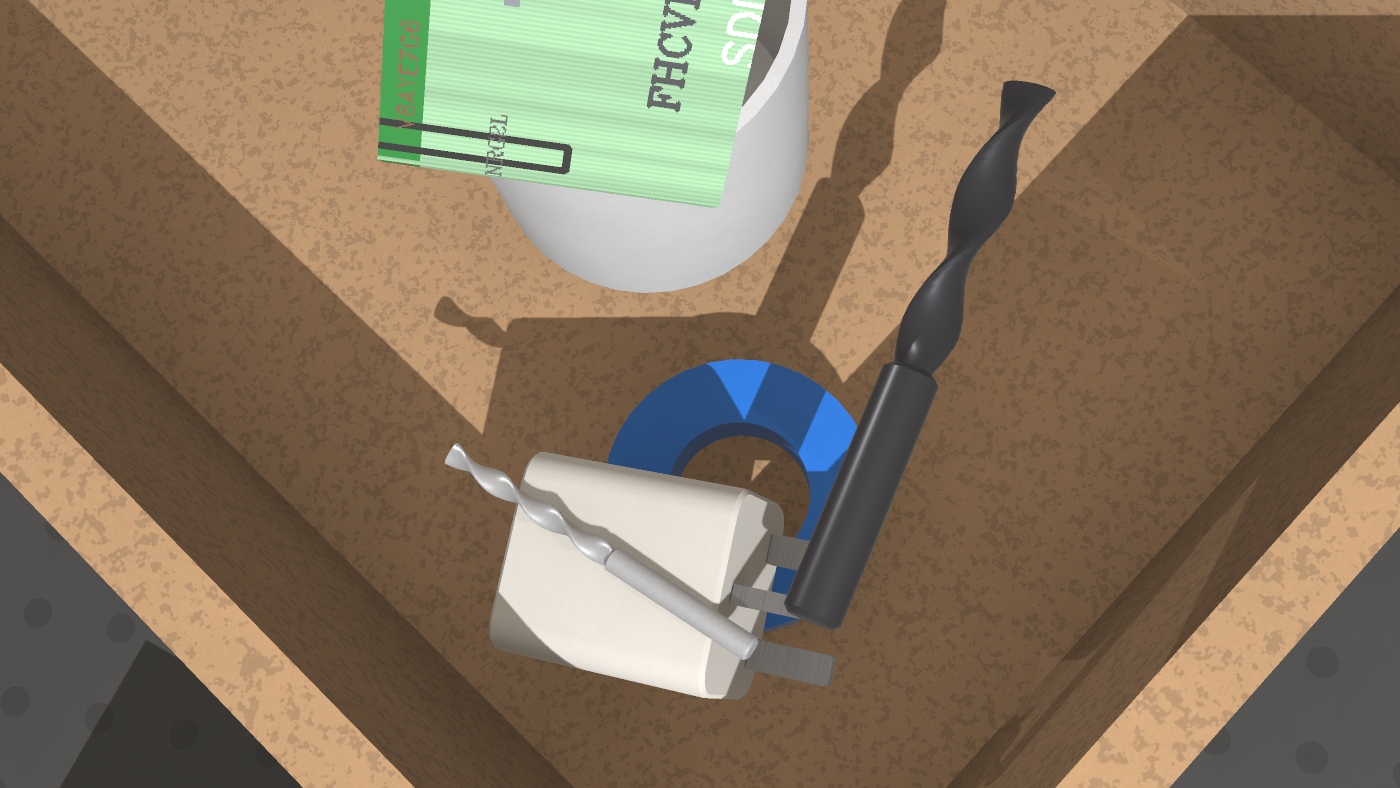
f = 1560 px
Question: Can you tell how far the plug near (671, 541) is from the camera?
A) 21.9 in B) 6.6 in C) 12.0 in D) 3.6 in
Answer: C)

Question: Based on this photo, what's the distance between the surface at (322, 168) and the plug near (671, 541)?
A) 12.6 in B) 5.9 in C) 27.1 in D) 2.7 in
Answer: B)

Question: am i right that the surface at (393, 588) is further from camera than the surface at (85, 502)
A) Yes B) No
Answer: A)

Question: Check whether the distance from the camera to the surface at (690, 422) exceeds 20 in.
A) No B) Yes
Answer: A)

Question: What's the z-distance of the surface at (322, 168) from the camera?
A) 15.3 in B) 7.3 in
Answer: A)

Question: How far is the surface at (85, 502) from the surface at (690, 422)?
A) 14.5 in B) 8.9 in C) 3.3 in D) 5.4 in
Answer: D)

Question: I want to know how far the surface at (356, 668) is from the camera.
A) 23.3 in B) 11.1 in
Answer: B)

